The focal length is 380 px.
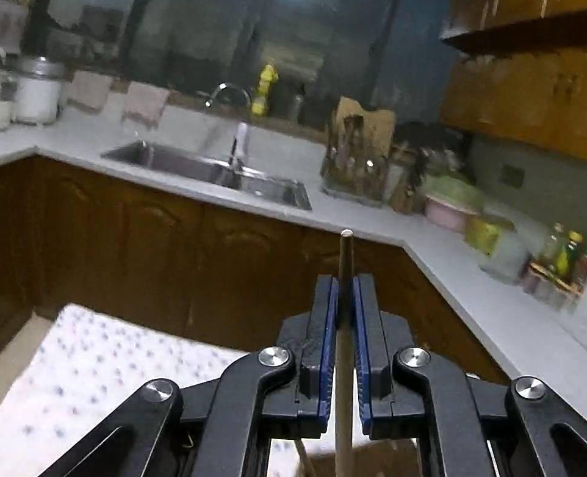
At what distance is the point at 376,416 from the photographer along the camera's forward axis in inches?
2.64

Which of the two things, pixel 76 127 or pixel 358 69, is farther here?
pixel 358 69

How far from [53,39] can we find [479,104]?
2278 millimetres

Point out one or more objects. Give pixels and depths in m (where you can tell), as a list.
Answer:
- dotted cloth (85, 369): 0.461 m
- upright wooden chopstick (342, 430)

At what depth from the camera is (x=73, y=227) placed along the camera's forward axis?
1.256 metres

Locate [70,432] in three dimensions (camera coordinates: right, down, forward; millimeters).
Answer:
(-275, 242, 354)

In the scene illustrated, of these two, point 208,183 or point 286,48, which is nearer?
point 208,183

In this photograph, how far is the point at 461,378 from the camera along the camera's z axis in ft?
0.227

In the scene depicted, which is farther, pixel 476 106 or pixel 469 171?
pixel 469 171

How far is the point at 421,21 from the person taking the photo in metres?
1.715

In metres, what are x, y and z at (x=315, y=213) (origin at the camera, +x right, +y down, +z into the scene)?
(0.077, -0.091, 1.353)

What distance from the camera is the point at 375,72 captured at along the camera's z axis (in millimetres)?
1808

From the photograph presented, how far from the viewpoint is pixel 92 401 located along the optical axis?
0.415 metres

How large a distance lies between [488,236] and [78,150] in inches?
59.46

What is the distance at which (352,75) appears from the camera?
5.929 ft

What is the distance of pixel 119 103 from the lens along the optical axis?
5.277ft

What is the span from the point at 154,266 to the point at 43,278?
21.56 inches

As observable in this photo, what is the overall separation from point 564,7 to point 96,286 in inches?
75.57
